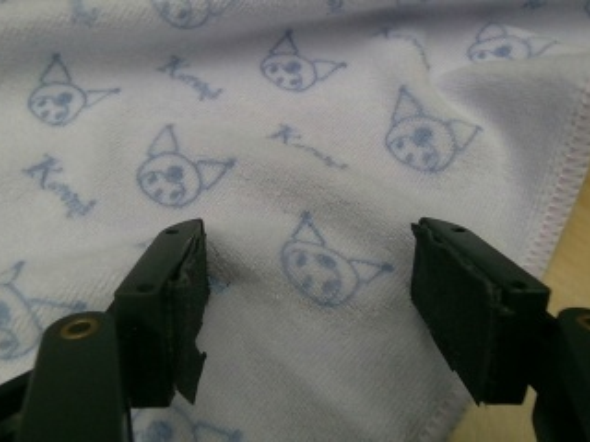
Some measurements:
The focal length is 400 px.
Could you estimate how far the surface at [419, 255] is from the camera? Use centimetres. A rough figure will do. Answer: 10 cm
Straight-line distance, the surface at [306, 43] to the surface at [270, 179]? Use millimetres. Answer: 66 mm
